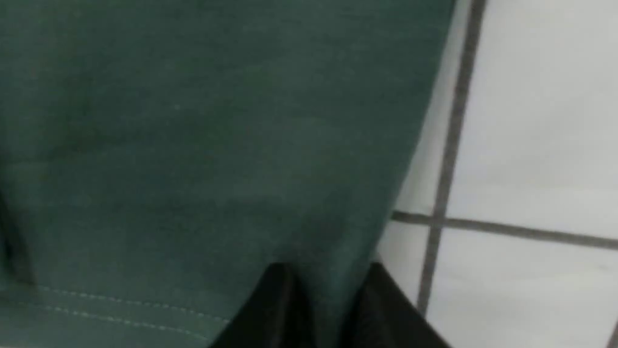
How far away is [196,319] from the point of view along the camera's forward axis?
0.407 feet

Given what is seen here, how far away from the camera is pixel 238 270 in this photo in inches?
4.53

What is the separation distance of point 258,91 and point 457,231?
4.6 centimetres

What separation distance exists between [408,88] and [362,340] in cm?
4.6

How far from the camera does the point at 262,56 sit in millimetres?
95

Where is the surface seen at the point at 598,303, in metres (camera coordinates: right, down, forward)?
(0.057, 0.025, 0.108)

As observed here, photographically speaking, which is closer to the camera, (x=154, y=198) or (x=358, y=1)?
(x=358, y=1)

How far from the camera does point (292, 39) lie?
92mm

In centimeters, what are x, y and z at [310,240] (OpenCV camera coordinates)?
(0.0, 1.3, 10.7)

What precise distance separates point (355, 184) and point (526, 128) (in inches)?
1.22

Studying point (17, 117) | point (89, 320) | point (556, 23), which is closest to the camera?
point (556, 23)

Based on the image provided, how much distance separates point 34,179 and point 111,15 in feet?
0.14

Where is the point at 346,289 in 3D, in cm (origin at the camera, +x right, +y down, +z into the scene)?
(0.7, 2.2, 10.8)

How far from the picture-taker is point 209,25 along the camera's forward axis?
0.09 meters

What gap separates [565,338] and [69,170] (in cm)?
10.7

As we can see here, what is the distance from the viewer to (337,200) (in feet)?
0.34

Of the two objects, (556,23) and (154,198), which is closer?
(556,23)

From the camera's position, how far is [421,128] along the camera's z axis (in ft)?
0.31

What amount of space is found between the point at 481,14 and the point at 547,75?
0.01m

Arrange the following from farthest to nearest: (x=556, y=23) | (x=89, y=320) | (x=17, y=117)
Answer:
(x=89, y=320), (x=17, y=117), (x=556, y=23)

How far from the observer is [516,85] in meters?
0.09

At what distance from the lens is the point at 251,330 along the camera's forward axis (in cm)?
8.7

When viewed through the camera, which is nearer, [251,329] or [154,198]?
[251,329]
